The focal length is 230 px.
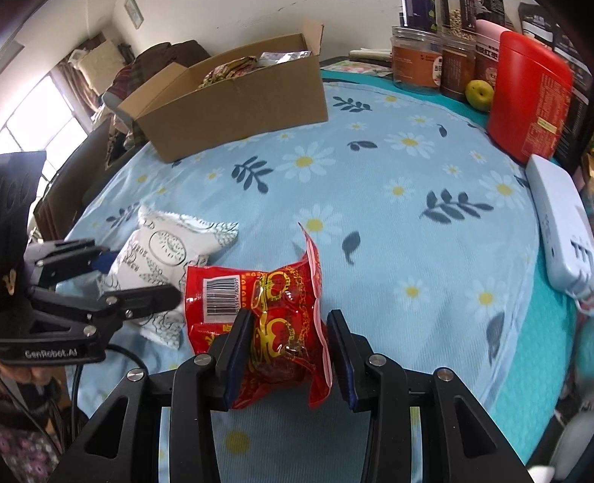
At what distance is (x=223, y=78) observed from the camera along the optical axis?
0.250 metres

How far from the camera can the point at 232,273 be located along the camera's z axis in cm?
12.0

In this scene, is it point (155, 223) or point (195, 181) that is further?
point (195, 181)

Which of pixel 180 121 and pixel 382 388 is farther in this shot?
pixel 180 121

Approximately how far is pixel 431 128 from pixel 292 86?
6.28 inches

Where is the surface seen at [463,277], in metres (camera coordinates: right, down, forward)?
(0.102, 0.020, 0.114)

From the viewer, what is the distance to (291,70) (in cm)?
19.1

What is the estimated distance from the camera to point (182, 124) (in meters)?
0.232

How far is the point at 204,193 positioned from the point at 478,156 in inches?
11.31

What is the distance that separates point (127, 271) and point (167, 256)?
3.3cm

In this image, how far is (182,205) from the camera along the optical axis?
0.218m

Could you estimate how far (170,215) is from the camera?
6.05 inches

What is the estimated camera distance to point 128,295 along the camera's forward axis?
0.349ft

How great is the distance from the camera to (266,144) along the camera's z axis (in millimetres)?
241

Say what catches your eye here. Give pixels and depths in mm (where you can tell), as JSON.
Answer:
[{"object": "yellow-green fruit", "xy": [478, 94]}, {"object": "red snack packet", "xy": [265, 309], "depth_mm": 103}, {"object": "desk", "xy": [408, 206], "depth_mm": 154}]

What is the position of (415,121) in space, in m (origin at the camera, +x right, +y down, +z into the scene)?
(0.138, -0.141, 0.220)

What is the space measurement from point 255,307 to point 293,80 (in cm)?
22.3

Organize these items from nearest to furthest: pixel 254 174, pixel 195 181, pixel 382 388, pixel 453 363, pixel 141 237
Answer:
pixel 382 388, pixel 453 363, pixel 141 237, pixel 254 174, pixel 195 181
